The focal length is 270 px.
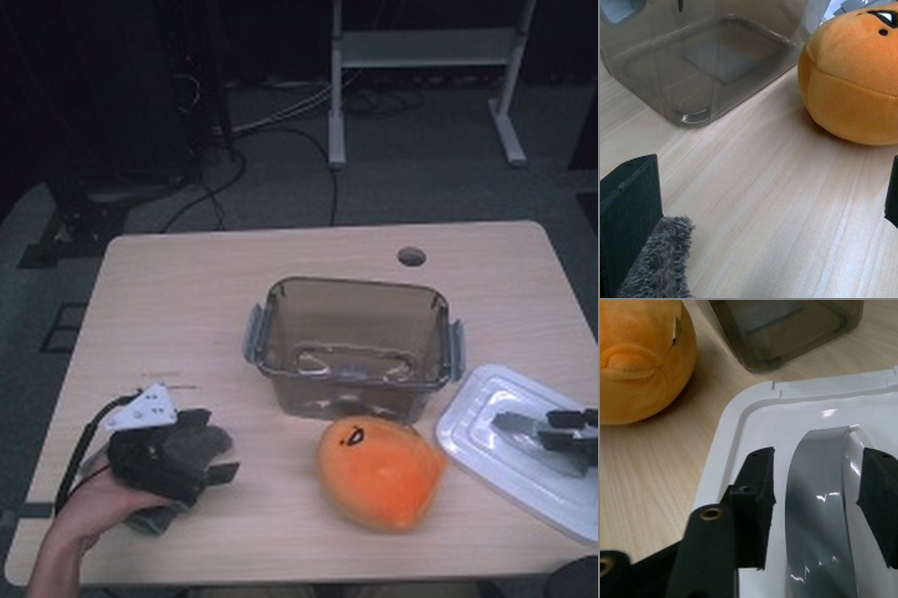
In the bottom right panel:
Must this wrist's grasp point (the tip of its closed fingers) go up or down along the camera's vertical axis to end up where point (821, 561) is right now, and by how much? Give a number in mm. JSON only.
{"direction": "down", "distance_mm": 38}

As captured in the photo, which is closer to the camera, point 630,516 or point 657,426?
point 630,516

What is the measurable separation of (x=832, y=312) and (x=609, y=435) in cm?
22.1

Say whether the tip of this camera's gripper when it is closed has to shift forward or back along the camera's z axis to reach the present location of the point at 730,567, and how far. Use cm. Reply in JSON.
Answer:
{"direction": "back", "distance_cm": 5.7}

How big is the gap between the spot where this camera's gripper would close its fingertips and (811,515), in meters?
0.022

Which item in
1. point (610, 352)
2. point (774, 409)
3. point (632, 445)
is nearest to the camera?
point (610, 352)

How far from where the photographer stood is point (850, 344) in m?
0.234

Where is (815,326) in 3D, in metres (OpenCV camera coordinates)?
(0.057, -0.106, 0.226)

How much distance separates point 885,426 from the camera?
6.74 inches

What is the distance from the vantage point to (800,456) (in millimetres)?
120

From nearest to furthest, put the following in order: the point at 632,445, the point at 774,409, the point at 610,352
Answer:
the point at 610,352 → the point at 774,409 → the point at 632,445

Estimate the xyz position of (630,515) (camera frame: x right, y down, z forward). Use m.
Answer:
(-0.078, 0.044, 0.194)

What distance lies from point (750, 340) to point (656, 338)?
0.069 meters

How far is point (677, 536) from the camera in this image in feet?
0.563

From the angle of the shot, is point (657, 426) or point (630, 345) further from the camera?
point (657, 426)

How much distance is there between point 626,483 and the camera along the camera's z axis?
0.214 meters

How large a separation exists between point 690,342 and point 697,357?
0.071 m

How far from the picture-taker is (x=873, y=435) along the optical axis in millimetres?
169

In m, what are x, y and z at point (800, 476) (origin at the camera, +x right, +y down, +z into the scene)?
(0.023, 0.012, 0.118)

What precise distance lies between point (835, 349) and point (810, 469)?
0.550 feet

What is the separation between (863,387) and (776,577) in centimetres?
14.6

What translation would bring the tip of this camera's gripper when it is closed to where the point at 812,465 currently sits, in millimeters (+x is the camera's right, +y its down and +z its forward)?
(1, 1, 3)

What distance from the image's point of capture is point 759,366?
24.0 cm

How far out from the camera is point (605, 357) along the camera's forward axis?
0.178 metres

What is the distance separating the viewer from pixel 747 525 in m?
0.075

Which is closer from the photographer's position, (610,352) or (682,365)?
(610,352)

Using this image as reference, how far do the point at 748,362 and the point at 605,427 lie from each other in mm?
142
